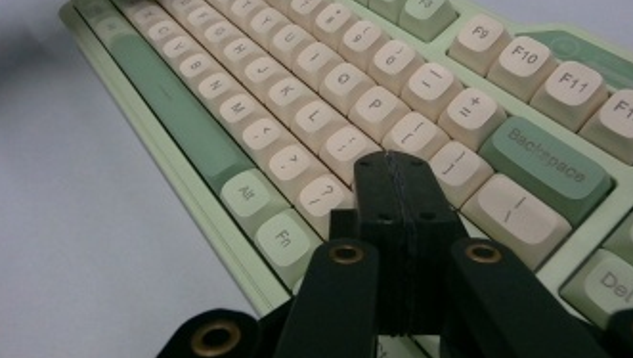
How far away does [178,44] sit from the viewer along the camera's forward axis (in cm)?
20.2

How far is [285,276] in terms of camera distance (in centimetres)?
13.2

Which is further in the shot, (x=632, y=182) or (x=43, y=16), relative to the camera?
(x=43, y=16)

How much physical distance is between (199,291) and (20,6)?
29.1 centimetres

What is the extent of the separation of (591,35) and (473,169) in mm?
75

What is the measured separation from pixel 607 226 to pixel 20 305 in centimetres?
22.2

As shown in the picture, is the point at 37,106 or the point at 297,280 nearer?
the point at 297,280

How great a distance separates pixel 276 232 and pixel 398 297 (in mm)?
69

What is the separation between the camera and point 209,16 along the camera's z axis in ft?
0.678

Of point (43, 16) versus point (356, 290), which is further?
point (43, 16)

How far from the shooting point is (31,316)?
0.181 metres

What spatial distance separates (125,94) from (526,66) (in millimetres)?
175

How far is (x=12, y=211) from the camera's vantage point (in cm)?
21.5

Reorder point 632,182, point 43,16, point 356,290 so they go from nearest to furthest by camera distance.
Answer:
1. point 356,290
2. point 632,182
3. point 43,16

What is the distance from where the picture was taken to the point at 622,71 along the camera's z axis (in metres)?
0.131

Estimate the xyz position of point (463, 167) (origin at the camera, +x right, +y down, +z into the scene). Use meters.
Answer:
(0.047, -0.004, 0.129)

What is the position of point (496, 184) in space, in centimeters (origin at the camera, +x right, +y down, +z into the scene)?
(5.5, 0.2, 12.3)

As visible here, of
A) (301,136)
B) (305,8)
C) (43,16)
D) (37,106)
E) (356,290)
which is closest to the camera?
(356,290)

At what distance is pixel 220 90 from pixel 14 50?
20.4cm

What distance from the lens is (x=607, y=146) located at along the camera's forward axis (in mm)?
120

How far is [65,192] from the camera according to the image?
0.697 ft

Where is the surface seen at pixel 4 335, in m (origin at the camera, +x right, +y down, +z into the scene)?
(-0.124, 0.063, 0.180)

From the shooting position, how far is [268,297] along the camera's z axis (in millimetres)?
134
